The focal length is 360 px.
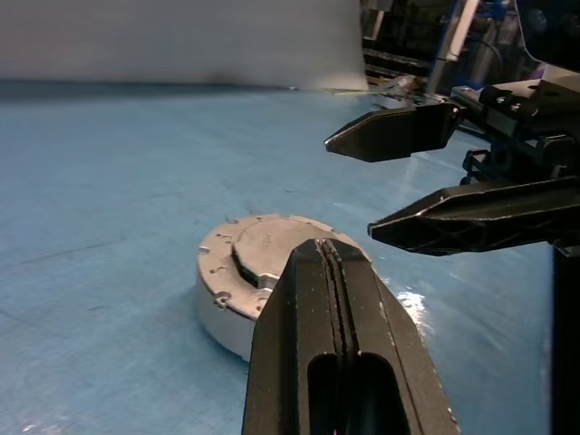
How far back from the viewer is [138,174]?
1.069 feet

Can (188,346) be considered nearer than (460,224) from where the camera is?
No

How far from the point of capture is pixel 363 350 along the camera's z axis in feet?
0.200

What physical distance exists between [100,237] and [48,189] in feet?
0.255

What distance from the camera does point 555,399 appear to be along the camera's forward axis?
0.195 meters

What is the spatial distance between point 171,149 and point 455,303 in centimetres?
32.4

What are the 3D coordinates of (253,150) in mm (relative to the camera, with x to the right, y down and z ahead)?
(-46, -87, 450)

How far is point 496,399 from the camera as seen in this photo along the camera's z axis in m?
0.186

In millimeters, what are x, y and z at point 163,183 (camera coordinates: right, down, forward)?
(-114, -33, 322)

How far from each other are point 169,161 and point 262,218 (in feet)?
0.639

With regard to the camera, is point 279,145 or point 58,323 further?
point 279,145

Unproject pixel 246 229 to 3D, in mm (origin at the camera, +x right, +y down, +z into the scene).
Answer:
(-24, 5, 197)

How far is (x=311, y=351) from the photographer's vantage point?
0.197ft

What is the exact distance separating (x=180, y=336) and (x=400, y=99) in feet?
3.235

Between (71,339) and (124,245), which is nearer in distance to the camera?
(71,339)

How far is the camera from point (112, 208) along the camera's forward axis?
0.864 ft

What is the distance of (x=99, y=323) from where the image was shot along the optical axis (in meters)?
0.174

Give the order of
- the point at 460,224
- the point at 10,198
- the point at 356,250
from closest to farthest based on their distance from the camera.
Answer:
the point at 356,250
the point at 460,224
the point at 10,198

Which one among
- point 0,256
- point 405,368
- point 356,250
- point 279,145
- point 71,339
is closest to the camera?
point 405,368

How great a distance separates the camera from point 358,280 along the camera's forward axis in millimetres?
75

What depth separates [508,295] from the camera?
0.276m

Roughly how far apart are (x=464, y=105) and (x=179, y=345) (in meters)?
0.185

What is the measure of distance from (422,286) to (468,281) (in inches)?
1.86
